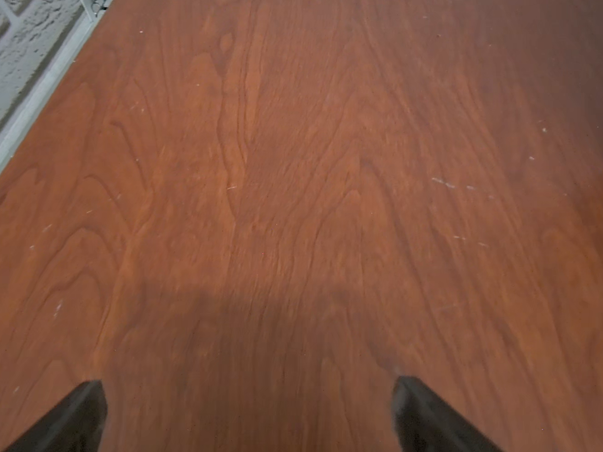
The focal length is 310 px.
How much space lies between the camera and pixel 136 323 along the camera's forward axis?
0.156 meters

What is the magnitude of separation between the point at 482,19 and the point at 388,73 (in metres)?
0.105

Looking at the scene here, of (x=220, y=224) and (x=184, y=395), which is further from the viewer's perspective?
(x=220, y=224)

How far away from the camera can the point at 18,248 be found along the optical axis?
17.4 cm

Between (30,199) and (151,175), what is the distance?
0.293 feet

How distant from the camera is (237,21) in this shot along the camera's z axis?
0.288 metres

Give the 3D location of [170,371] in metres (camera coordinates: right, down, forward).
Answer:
(-0.066, 0.068, 0.147)

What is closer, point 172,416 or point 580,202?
point 172,416

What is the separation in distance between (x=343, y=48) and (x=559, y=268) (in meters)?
0.207

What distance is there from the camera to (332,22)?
0.937 feet

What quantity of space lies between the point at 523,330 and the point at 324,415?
102 mm

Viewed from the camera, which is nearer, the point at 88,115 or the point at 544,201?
the point at 544,201

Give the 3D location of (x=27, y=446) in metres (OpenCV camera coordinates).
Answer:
(-0.060, 0.046, 0.060)

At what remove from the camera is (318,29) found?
0.281 m

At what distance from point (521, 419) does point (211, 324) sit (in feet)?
0.465

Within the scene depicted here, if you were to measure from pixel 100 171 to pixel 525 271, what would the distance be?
10.50 inches

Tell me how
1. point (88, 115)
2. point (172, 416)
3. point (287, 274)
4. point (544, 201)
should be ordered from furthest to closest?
point (88, 115) > point (544, 201) > point (287, 274) > point (172, 416)

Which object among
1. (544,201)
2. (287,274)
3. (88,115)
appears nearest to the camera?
(287,274)

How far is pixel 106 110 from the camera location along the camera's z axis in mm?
232

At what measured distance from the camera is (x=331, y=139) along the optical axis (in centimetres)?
22.0

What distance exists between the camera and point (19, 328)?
0.498 ft

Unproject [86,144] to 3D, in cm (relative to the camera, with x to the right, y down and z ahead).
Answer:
(-16.7, -5.9, 21.5)

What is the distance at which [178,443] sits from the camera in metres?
0.134
